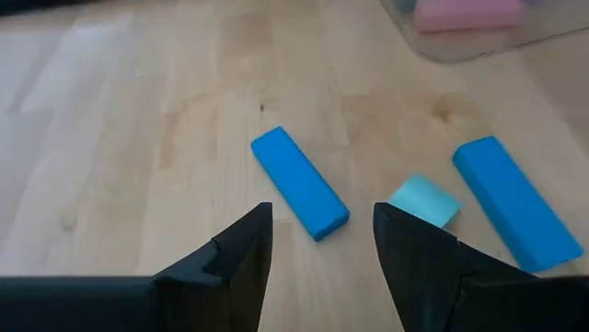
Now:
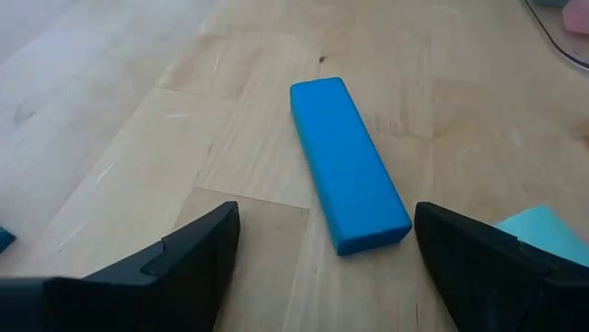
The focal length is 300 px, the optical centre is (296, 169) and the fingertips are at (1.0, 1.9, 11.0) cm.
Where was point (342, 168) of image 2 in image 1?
[300, 190]
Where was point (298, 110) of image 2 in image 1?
[261, 159]
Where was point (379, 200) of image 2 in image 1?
[327, 203]
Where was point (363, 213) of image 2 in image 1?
[320, 214]
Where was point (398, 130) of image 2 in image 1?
[326, 145]
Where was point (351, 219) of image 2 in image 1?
[315, 219]
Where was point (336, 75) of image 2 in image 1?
[276, 122]
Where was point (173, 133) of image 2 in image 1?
[183, 200]
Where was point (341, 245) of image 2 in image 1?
[315, 235]
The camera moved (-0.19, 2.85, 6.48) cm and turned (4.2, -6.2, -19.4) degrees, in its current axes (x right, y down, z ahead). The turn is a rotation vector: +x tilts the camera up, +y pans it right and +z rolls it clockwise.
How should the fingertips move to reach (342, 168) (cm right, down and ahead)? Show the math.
Same point in image 1: (300, 190)
Lens distortion: small
With the camera's turn undone = (300, 190) rotated by (-4.2, 6.2, 19.4) degrees = (321, 218)
Disparity in y = 218 - 168 = 50 px
Pixels from centre = 218 - 169 = 49 px
Depth = (focal length * move down - pixels from centre * move ahead) / disparity = (300 * 2.85 - 49 * 6.48) / 50 = (855 - 317.52) / 50 = 537.48 / 50 = 10.7 cm
Right of the camera = (x - centre x) * depth / focal length = (342 - 296) * 10.7 / 300 = 1.6 cm
Down from the camera = (y - centre y) * depth / focal length = (168 - 169) * 10.7 / 300 = 0.0 cm
Offset = (right, down, depth) - fingertips = (1.6, 0.0, 10.7) - (1.0, 1.9, 11.0) = (0.6, -1.9, -0.3) cm
Would closing now pinch that exact spot? no
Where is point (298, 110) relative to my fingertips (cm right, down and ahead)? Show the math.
Same point in image 1: (261, 159)
Lens distortion: small
With the camera's turn undone = (261, 159) rotated by (-4.2, 6.2, 19.4) degrees = (295, 175)
Disparity in y = 175 - 110 = 65 px
Pixels from centre = 175 - 169 = 6 px
Depth = (focal length * move down - pixels from centre * move ahead) / disparity = (300 * 2.85 - 6 * 6.48) / 65 = (855 - 38.88) / 65 = 816.12 / 65 = 12.6 cm
Right of the camera = (x - centre x) * depth / focal length = (298 - 296) * 12.6 / 300 = 0.1 cm
Down from the camera = (y - centre y) * depth / focal length = (110 - 169) * 12.6 / 300 = -2.5 cm
Offset = (right, down, depth) - fingertips = (0.1, -2.5, 12.6) - (1.0, 1.9, 11.0) = (-0.9, -4.4, 1.6) cm
Would closing now pinch that exact spot? no
